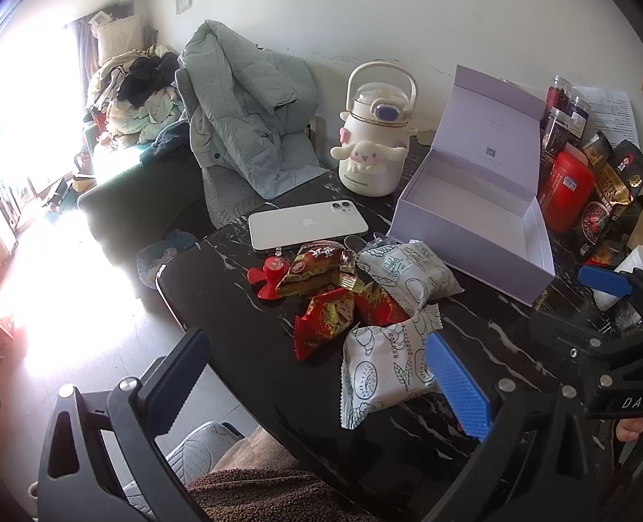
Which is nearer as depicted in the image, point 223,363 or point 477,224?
point 223,363

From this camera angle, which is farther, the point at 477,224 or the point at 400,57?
the point at 400,57

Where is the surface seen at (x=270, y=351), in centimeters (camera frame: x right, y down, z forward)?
(-4.5, 8.2, 21.9)

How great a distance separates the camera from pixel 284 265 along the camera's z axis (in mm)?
254

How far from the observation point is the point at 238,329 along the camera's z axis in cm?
23.2

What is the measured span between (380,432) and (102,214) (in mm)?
1030

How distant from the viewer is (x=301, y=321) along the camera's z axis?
0.611ft

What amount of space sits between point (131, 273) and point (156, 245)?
169mm

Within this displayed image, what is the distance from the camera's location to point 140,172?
740mm

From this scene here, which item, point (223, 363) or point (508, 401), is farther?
point (223, 363)

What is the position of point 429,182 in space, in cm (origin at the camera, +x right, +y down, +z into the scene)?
(19.8, -14.2, 42.7)

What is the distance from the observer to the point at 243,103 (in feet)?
2.279

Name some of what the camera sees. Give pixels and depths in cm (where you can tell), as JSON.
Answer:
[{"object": "white phone", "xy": [306, 229], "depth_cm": 31.6}, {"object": "black marble table", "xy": [242, 318], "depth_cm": 23.9}, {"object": "jacket-draped chair", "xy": [246, 118], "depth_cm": 69.7}, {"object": "cream cartoon bottle", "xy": [373, 143], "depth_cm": 30.1}, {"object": "red canister", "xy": [566, 192]}]

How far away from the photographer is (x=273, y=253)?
0.297 metres

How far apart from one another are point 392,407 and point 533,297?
23.0cm

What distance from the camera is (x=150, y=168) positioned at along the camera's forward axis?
0.761m

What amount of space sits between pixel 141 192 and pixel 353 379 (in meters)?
0.988

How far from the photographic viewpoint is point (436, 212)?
36.4cm
